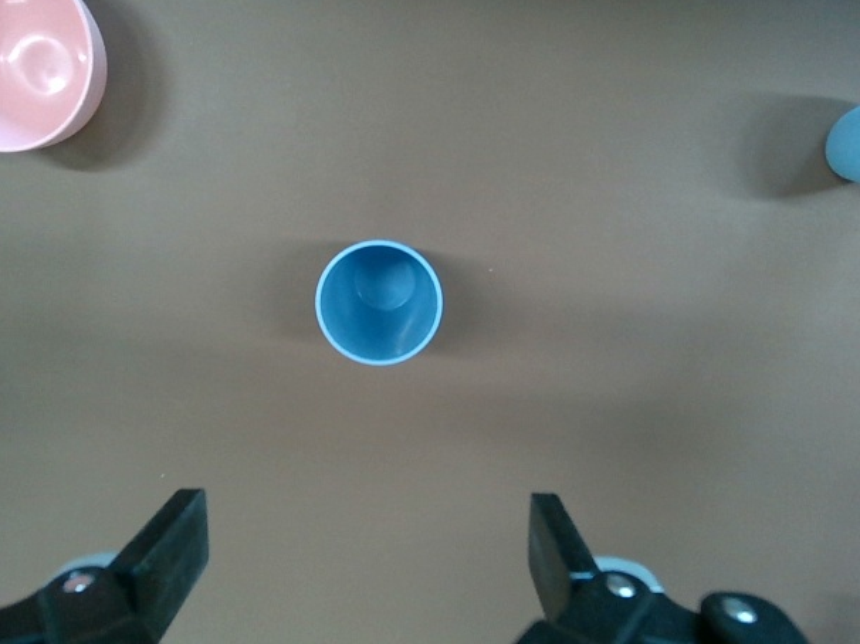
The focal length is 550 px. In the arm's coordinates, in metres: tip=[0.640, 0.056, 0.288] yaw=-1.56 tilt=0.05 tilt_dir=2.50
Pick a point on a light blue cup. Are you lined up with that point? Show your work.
Light blue cup: at (379, 300)
Where the gripper would land: (398, 350)
Gap right in the picture ~ -0.020 m
Gap up in the picture ~ 0.020 m
Picture right, in the arm's axes = (cos(yaw), sin(yaw)) = (cos(-1.56), sin(-1.56)) = (0.011, -1.000)
Picture up, in the arm's axes = (-sin(yaw), cos(yaw)) = (1.000, 0.011)
Move = gap right * picture right + gap up * picture up = -0.020 * (0.011, -1.000) + 0.020 * (1.000, 0.011) = (0.020, 0.020) m
Target = tip + move = (0.640, 0.056) + (0.020, 0.020) = (0.660, 0.076) m
Length of the move = sqrt(0.020**2 + 0.020**2) = 0.028 m
Lined up (within 0.02 m)? 0.028 >= 0.02, so no
